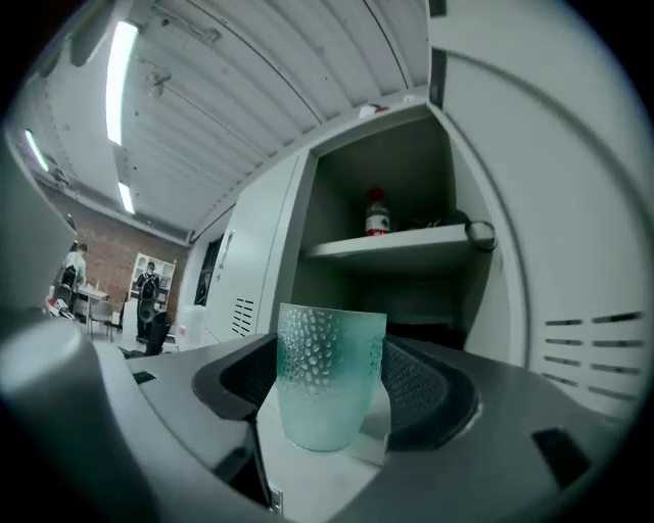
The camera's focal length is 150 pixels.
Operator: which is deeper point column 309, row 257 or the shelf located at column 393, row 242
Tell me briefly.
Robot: Point column 309, row 257, by depth.
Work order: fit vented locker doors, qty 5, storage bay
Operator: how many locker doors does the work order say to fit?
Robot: The work order says to fit 5 locker doors.
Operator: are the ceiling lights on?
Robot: Yes, the ceiling lights are lit.
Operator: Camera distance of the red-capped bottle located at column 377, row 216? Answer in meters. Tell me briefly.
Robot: 0.362m, roughly.
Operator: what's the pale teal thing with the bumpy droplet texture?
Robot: It's a translucent cup or glass tumbler.
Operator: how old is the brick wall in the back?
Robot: can't tell from the photo
